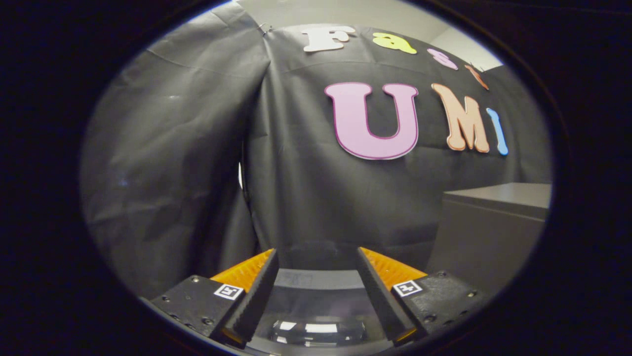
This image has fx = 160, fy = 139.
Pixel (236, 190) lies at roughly 373 millimetres from the camera.
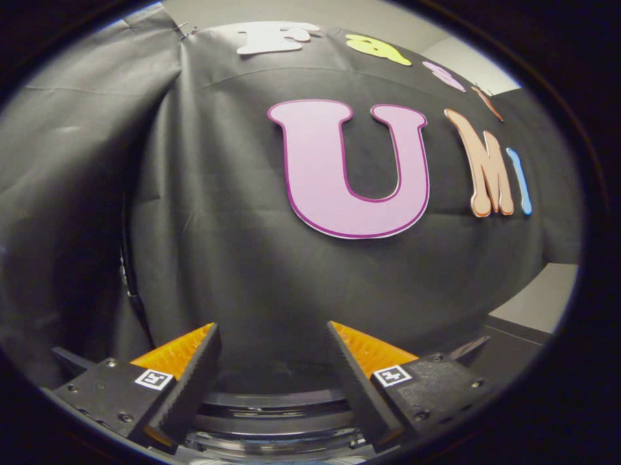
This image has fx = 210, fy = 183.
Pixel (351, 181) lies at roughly 331 millimetres from the camera.
